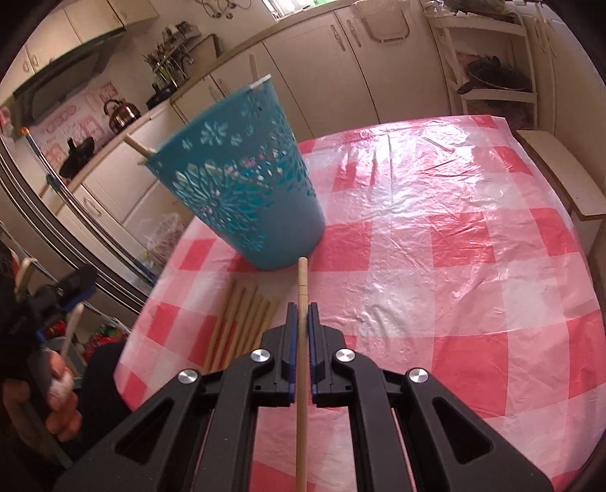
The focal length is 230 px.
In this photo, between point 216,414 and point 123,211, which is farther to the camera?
point 123,211

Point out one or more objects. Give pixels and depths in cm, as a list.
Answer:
- teal perforated plastic basket (242, 189): 15.8 cm

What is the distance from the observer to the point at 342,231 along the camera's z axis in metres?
0.228

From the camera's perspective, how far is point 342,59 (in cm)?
74.6

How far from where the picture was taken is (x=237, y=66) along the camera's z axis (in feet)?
2.839

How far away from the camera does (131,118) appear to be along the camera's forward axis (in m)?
1.018

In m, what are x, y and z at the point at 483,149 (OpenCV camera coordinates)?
(0.224, -0.129, 0.202)

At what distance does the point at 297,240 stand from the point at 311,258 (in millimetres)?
24

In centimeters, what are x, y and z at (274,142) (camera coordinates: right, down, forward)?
(-2.0, -8.0, 15.2)

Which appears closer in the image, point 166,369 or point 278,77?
point 166,369

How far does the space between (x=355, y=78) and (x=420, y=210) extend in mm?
975

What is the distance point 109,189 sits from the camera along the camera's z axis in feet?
2.759

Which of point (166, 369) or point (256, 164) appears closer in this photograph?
point (256, 164)

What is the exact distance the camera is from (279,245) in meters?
0.208

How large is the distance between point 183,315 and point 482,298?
0.989 ft

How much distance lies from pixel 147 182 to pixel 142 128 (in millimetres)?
341

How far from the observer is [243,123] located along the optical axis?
0.419ft

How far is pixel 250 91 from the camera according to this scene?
0.390 feet
